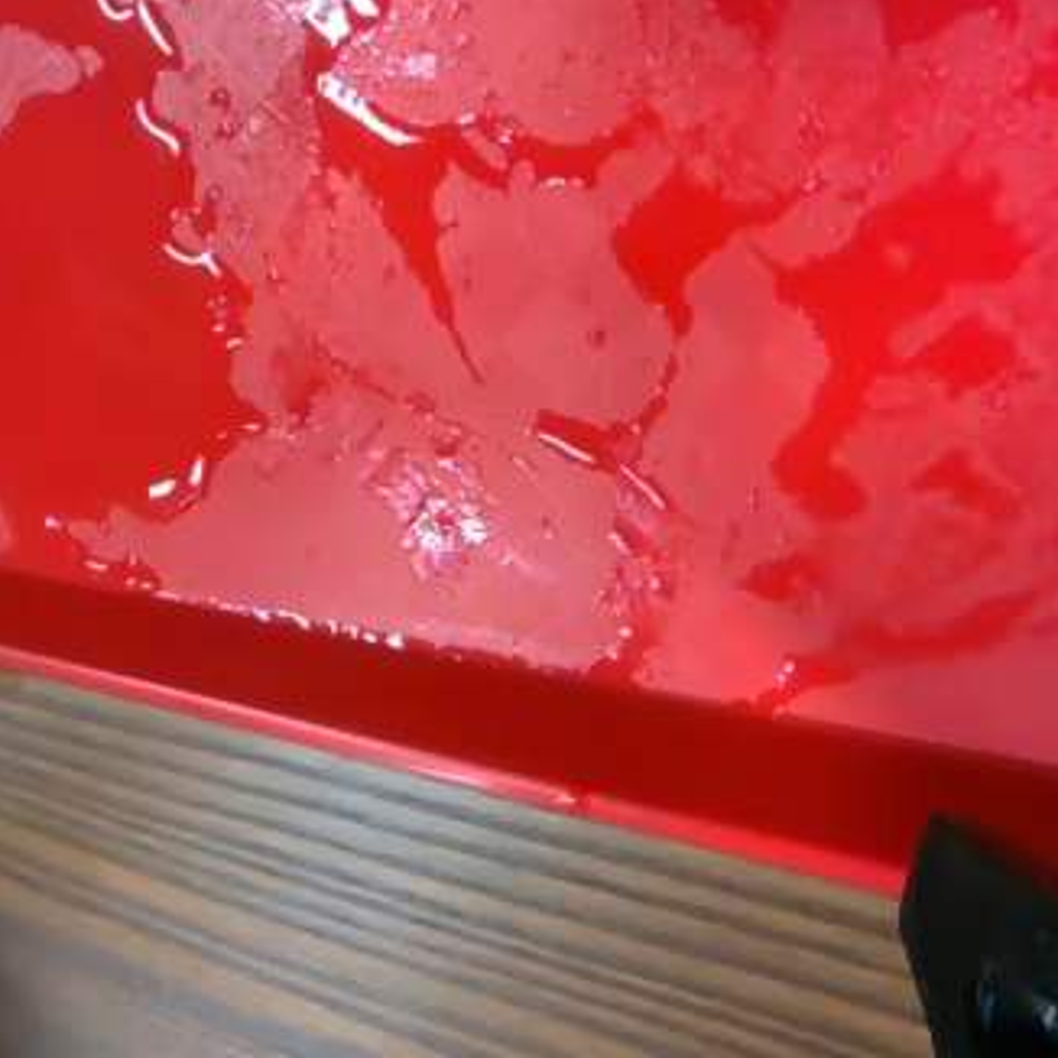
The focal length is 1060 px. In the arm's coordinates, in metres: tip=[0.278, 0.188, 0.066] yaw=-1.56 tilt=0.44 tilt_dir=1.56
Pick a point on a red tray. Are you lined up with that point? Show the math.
Red tray: at (621, 355)
Spot straight below the gripper: (619, 518)
Gap right in the picture ≈ -0.002 m
Gap up in the picture ≈ 0.026 m
Picture right, in the arm's axes = (cos(yaw), sin(yaw)) = (cos(-1.56), sin(-1.56)) = (0.011, -1.000)
Picture up, in the arm's axes = (-sin(yaw), cos(yaw)) = (1.000, 0.011)
Move = gap right * picture right + gap up * picture up = -0.002 * (0.011, -1.000) + 0.026 * (1.000, 0.011) = (0.026, 0.002) m
New position = tip + move = (0.278, 0.188) + (0.026, 0.002) = (0.304, 0.190) m
Distance to move = sqrt(0.026^2 + 0.002^2) = 0.026 m
Lined up (within 0.02 m)? 0.026 >= 0.02, so no
